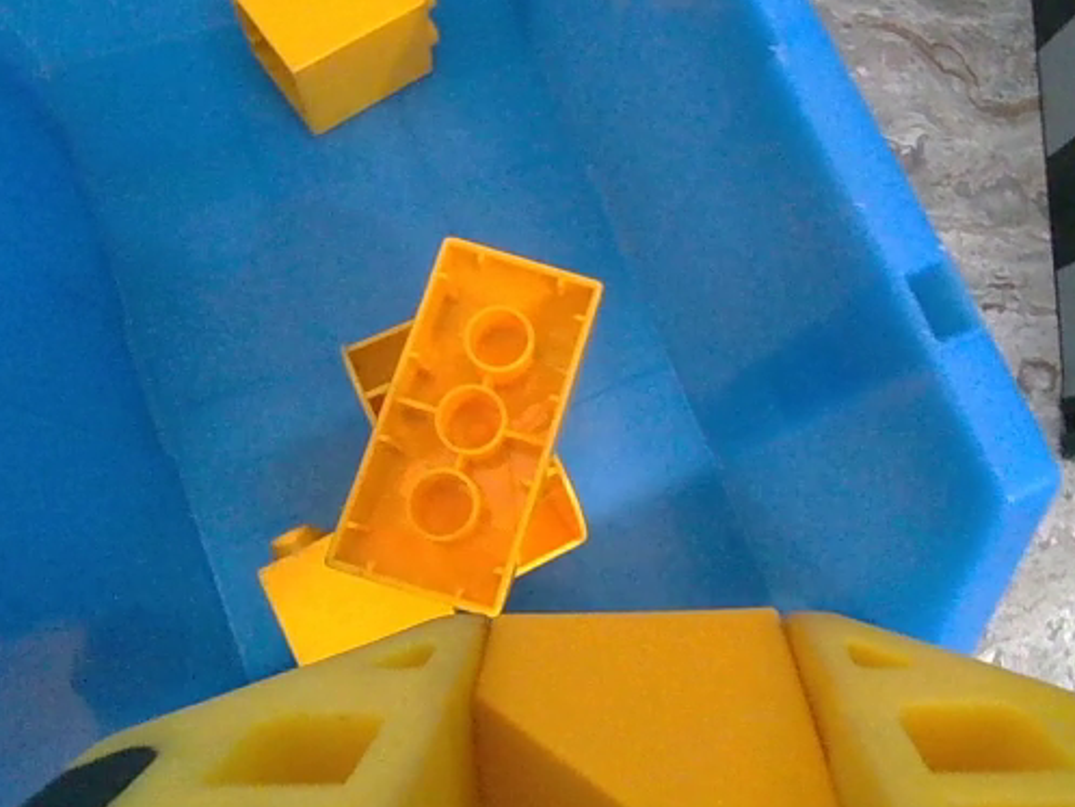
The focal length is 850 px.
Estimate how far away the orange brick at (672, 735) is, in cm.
7.7
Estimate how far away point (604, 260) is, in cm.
23.5
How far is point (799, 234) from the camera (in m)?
0.147
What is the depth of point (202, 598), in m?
0.187
